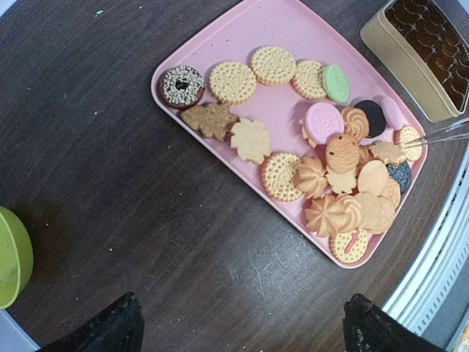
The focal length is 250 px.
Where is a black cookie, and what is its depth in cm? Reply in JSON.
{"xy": [374, 111], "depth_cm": 25.4}
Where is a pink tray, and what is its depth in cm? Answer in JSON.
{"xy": [256, 23], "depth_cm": 24.9}
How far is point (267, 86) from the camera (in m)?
0.246
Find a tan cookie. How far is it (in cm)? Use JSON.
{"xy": [233, 83], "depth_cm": 23.1}
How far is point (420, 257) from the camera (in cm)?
27.8
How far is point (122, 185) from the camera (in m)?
0.223
